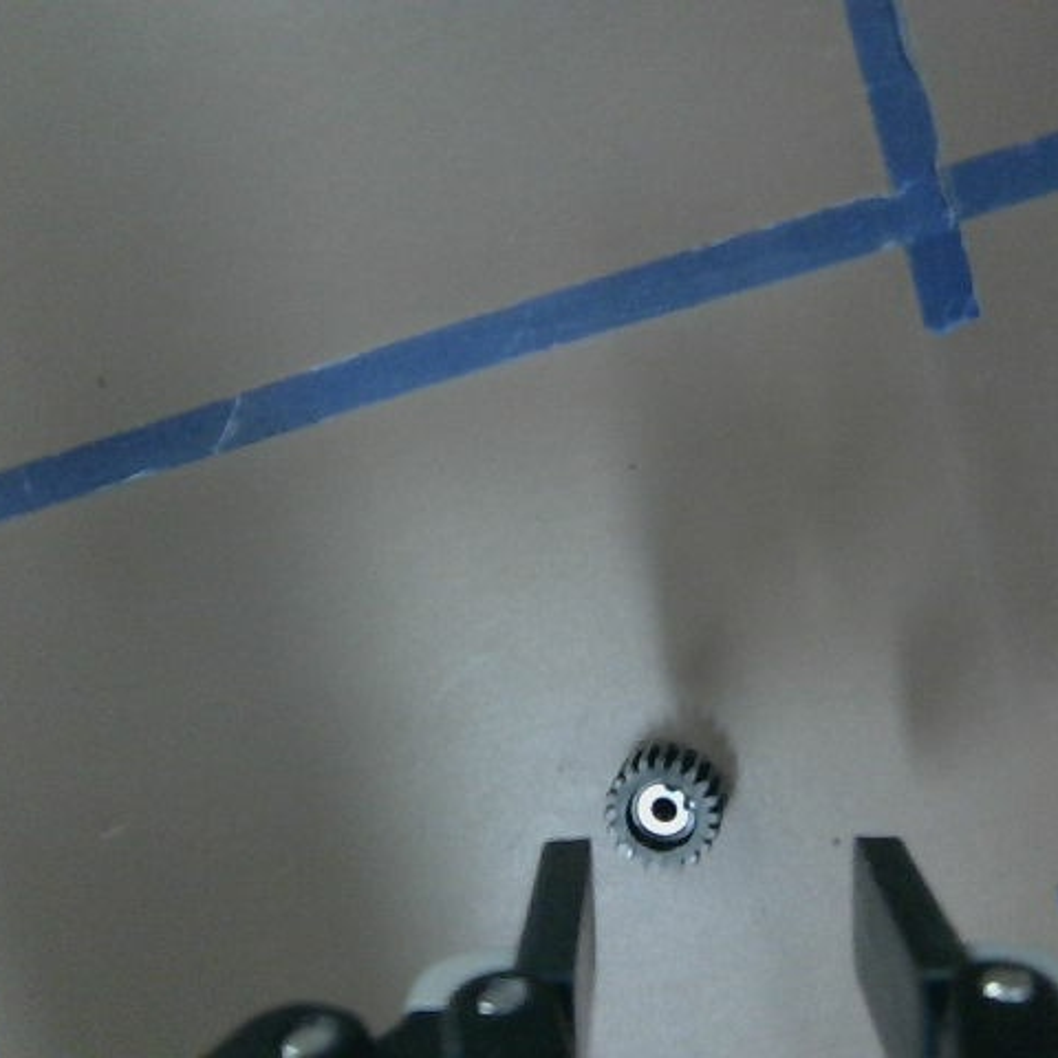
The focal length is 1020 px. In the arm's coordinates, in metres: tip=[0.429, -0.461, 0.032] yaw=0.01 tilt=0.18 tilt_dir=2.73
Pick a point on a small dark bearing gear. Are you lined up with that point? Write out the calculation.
Small dark bearing gear: at (668, 792)
Going straight down, the gripper lands at: (740, 832)
Gap right in the picture ≈ -0.013 m
Gap up in the picture ≈ 0.008 m
Picture right, in the arm's axes = (cos(yaw), sin(yaw)) = (cos(0.01), sin(0.01)) = (1.000, 0.010)
Picture up, in the arm's axes = (-sin(yaw), cos(yaw)) = (-0.010, 1.000)
Move = gap right · picture right + gap up · picture up = -0.013 · (1.000, 0.010) + 0.008 · (-0.010, 1.000) = (-0.013, 0.008) m
Target = tip + move = (0.429, -0.461) + (-0.013, 0.008) = (0.416, -0.453) m
Distance to move = √((-0.013)² + 0.008²) = 0.015 m
Lined up (within 0.02 m)? 0.015 < 0.02, so yes
